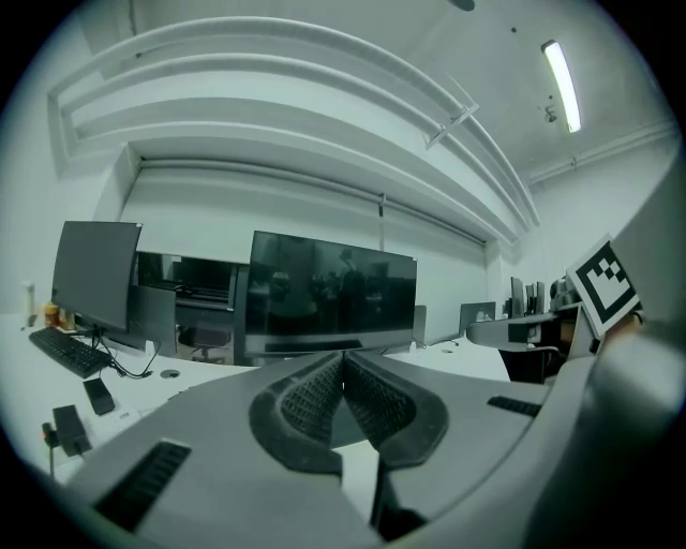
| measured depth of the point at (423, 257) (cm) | 132.4 |
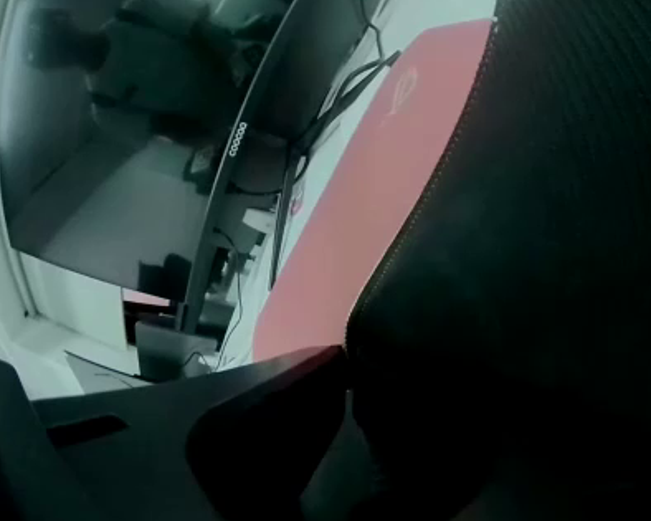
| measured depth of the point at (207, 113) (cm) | 24.4 |
